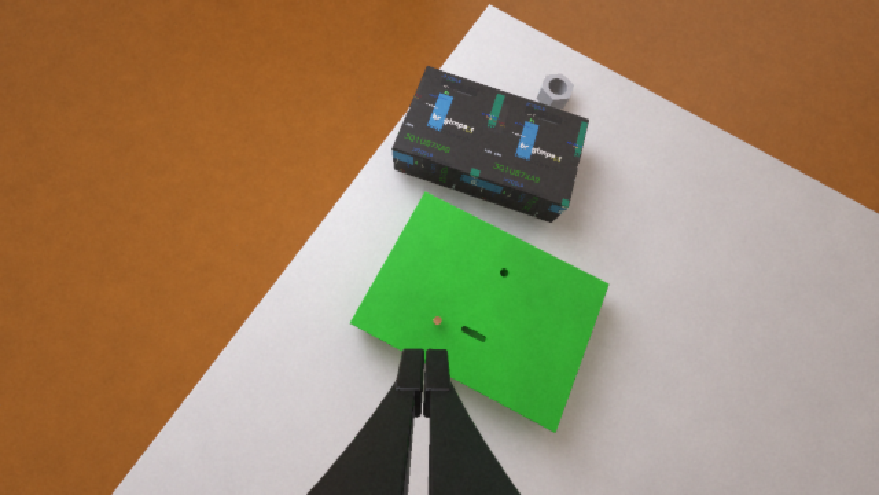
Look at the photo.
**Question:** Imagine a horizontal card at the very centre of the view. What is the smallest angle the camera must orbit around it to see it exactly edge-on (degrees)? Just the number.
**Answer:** 74

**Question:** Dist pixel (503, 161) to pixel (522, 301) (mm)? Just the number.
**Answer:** 126

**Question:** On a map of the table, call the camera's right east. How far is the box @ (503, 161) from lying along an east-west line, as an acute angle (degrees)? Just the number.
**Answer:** 18

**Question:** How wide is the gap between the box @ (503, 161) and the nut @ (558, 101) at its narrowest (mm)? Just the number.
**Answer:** 30

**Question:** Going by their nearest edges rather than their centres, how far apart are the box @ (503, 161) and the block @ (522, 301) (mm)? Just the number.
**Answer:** 25

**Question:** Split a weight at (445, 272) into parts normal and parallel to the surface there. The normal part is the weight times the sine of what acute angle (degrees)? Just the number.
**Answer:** 90

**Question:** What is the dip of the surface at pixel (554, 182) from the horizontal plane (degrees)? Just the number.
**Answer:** 0

